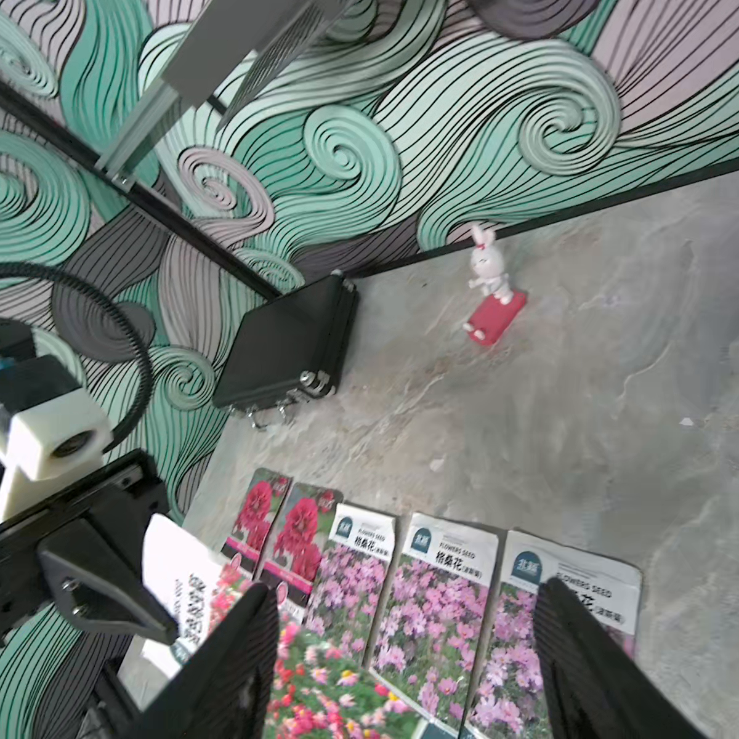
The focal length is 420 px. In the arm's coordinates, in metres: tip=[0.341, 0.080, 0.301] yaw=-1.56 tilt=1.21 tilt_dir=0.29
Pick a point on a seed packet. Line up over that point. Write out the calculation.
Seed packet: pixel (432, 617)
Going straight down, the gripper lands at: (647, 675)
Offset right in the image ≈ -0.174 m
Offset up in the image ≈ 0.046 m
Image right, in the arm's axes = (cos(yaw), sin(yaw)) = (cos(-1.56), sin(-1.56)) = (0.011, -1.000)
Image up, in the arm's axes = (-sin(yaw), cos(yaw)) = (1.000, 0.011)
Move = offset right × image right + offset up × image up = -0.174 × (0.011, -1.000) + 0.046 × (1.000, 0.011) = (0.044, 0.175) m
New position = tip + move = (0.341, 0.080) + (0.044, 0.175) = (0.385, 0.255) m
Length of the move = √(0.044² + 0.175²) = 0.180 m
Lined up already (within 0.02 m)? 0.180 ≥ 0.02, so no
